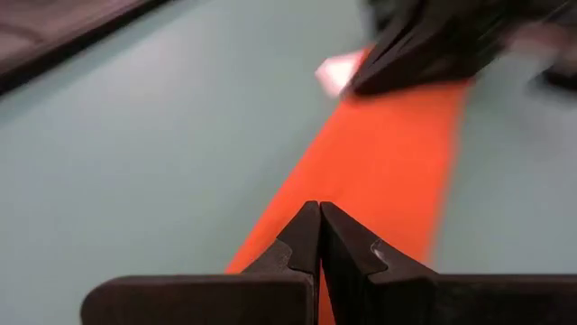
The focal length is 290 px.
the spot at [34, 226] distance to camera = 5.6 inches
the spot at [482, 305] ↔ the spot at [427, 100] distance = 8.0 inches
the spot at [521, 146] ↔ the spot at [90, 246] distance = 10.5 inches
range to the spot at [90, 246] = 5.3 inches
